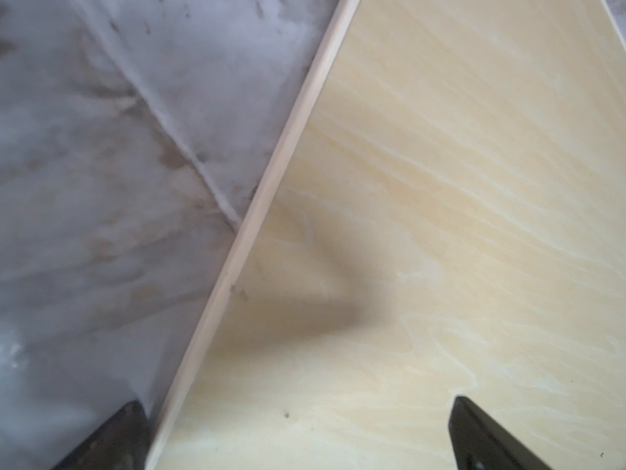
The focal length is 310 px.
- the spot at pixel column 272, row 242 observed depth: 10 centimetres.
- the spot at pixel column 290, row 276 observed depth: 10 centimetres.
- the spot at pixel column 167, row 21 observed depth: 8 centimetres.
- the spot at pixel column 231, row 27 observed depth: 8 centimetres.
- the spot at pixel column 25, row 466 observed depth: 8 centimetres.
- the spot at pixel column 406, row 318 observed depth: 13 centimetres.
